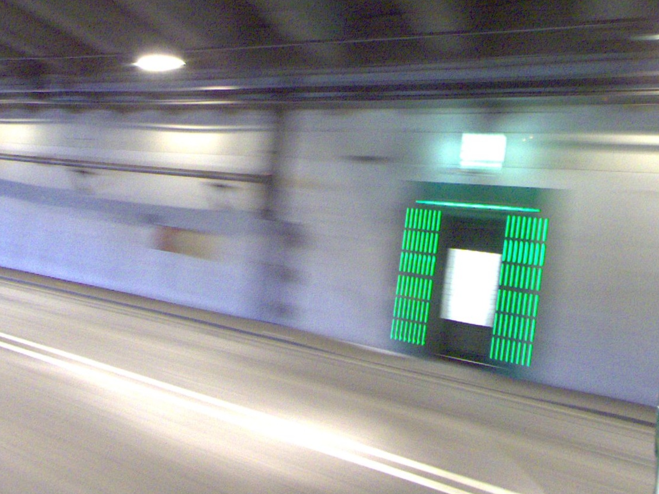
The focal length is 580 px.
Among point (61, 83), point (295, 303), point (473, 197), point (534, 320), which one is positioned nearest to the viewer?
point (534, 320)

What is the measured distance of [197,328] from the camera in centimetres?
940

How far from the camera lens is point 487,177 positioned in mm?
9115

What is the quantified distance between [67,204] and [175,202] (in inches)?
128

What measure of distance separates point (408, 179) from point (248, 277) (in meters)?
3.57

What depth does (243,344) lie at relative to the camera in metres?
8.39

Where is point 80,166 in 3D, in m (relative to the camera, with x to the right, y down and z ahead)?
(-5.55, -1.72, 12.75)

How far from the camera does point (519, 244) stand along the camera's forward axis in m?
8.80

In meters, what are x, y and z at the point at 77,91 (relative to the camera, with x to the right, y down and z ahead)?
(-5.88, -3.50, 13.35)

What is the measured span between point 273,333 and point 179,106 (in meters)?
5.26

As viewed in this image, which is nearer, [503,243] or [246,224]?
[503,243]

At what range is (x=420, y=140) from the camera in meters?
9.72

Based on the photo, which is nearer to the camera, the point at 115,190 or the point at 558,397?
the point at 558,397

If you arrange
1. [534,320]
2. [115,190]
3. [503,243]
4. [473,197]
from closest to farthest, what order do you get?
[534,320]
[473,197]
[503,243]
[115,190]

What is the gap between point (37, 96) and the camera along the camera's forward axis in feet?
45.8

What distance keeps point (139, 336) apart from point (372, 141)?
4.99 meters

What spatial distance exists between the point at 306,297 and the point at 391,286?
164cm

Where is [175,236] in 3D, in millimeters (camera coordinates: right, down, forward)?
(-3176, -202, 11853)

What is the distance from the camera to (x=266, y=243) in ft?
35.8

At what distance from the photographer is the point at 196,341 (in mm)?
8280

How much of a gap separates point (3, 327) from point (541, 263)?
7.49 m

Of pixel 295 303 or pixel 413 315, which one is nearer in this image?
pixel 413 315

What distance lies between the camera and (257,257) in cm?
1100
